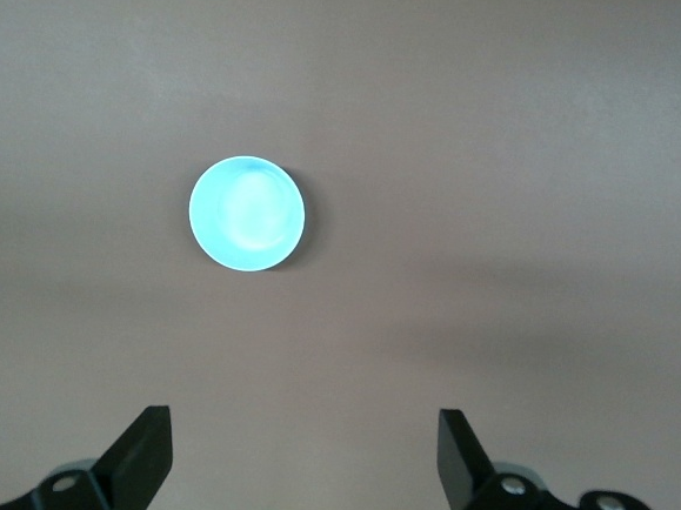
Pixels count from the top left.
camera range to the spot at pixel (498, 151) ... 493 millimetres.
distance camera to the spot at pixel (581, 430) ... 559 millimetres.
the spot at pixel (157, 337) distance from the spot at pixel (581, 430) ... 533 millimetres.
